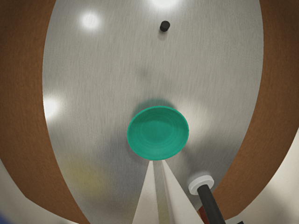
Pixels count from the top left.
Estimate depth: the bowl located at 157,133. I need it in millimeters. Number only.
262
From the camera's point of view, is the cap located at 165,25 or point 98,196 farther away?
point 98,196
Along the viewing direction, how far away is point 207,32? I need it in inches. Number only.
7.8
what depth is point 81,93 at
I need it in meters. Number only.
0.230
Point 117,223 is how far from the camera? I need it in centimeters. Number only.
44.8
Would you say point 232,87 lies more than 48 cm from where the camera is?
No.
